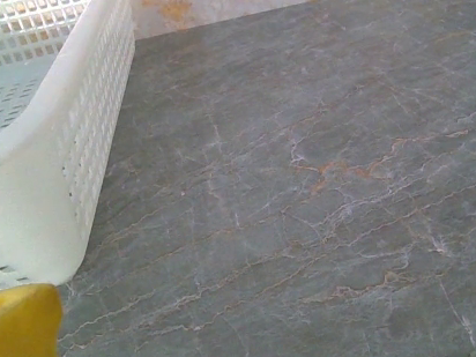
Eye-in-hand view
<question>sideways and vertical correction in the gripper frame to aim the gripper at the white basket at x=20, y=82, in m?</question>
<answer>0.252 to the left and 0.066 down</answer>
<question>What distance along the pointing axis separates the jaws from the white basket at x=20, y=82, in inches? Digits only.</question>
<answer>13.1</answer>
